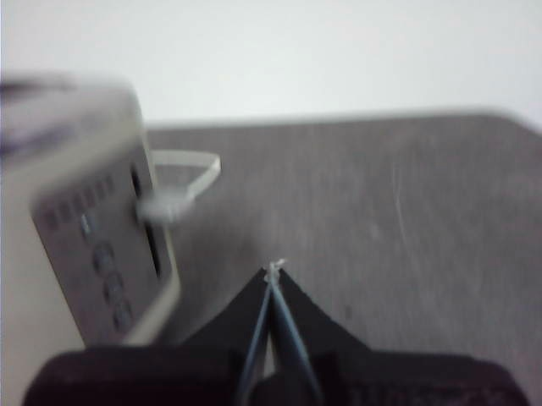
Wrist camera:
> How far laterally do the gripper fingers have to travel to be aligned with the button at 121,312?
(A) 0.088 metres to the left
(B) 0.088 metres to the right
A
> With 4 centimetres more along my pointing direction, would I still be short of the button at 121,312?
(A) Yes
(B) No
A
